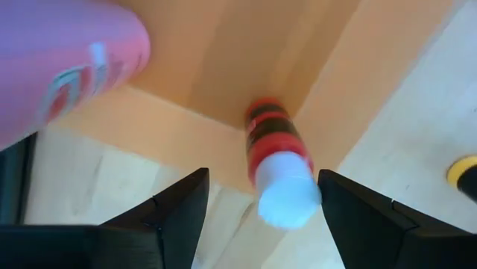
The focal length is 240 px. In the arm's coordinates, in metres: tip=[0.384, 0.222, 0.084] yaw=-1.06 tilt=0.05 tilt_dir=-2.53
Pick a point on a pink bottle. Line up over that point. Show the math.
Pink bottle: at (75, 41)
Going straight down, the gripper lands at: (263, 179)
Offset right in the picture: about -0.074 m
Offset up in the picture: about 0.059 m
Picture right, in the arm's axes = (cos(yaw), sin(yaw)) = (cos(-1.06), sin(-1.06)) = (0.489, -0.872)
Picture up, in the arm's axes = (-sin(yaw), cos(yaw)) = (0.872, 0.489)
Move = offset right * picture right + offset up * picture up = -0.074 * (0.489, -0.872) + 0.059 * (0.872, 0.489) = (0.015, 0.093) m
New position = tip + move = (0.384, 0.222) + (0.015, 0.093) = (0.399, 0.315) m
Distance to move = sqrt(0.015^2 + 0.093^2) = 0.094 m
Lined up to begin with (within 0.02 m)? 0.094 >= 0.02, so no
